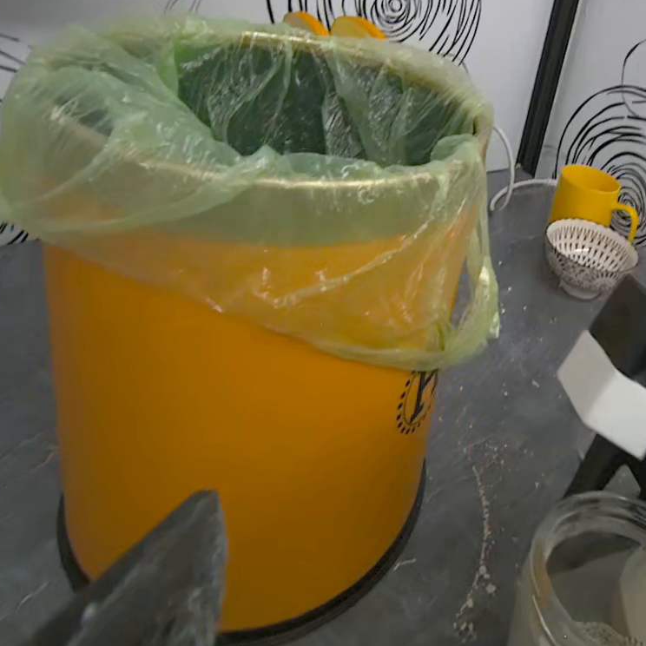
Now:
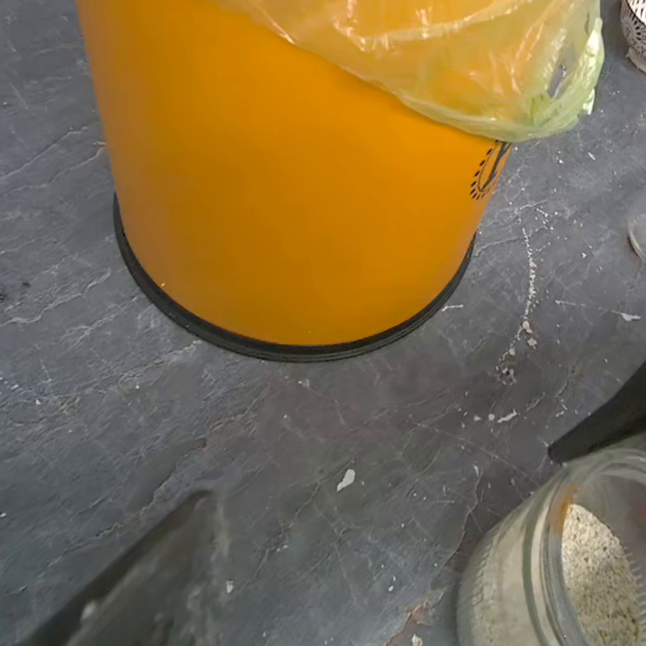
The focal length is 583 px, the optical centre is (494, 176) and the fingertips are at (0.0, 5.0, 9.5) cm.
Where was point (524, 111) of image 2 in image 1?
[430, 340]
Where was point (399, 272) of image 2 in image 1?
[339, 526]
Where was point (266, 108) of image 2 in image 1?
[203, 372]
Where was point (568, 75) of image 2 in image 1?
[468, 306]
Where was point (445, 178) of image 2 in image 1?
[368, 412]
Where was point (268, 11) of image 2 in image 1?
[202, 290]
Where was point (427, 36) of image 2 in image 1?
[325, 289]
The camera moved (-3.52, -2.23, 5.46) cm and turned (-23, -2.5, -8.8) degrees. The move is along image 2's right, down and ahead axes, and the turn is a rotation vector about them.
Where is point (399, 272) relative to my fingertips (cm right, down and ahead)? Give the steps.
Match in image 1: (339, 526)
Lens distortion: small
Corrected for the turn = (339, 526) rotated by (23, 2.5, 8.8) degrees = (356, 235)
Parallax in x = 356 - 399 = -43 px
Pixels from centre = 356 - 494 = -138 px
Depth = (focal length · move right - pixels from centre · move ahead) / parallax = (583 · (-3.52) - (-138) · 5.46) / (-43) = (-2052.16 - (-753.48)) / (-43) = -1298.68 / (-43) = 30.2 cm
Right of the camera ≈ -4.9 cm
Down from the camera ≈ 4.6 cm
Offset = (right, down, depth) - fingertips = (-4.9, 4.6, 30.2) - (0.0, 5.0, 9.5) = (-4.9, -0.4, 20.7) cm
Between the fingers? no
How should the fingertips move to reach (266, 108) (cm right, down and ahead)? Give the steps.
Match in image 1: (203, 372)
Lens distortion: small
Corrected for the turn = (203, 372) rotated by (23, 2.5, 8.8) degrees = (236, 88)
Parallax in x = 236 - 266 = -30 px
Pixels from centre = 236 - 494 = -258 px
Depth = (focal length · move right - pixels from centre · move ahead) / parallax = (583 · (-3.52) - (-258) · 5.46) / (-30) = (-2052.16 - (-1408.68)) / (-30) = -643.48 / (-30) = 21.4 cm
Right of the camera ≈ -8.3 cm
Down from the camera ≈ -2.3 cm
Offset = (right, down, depth) - fingertips = (-8.3, -2.3, 21.4) - (0.0, 5.0, 9.5) = (-8.3, -7.3, 11.9) cm
Between the fingers? no
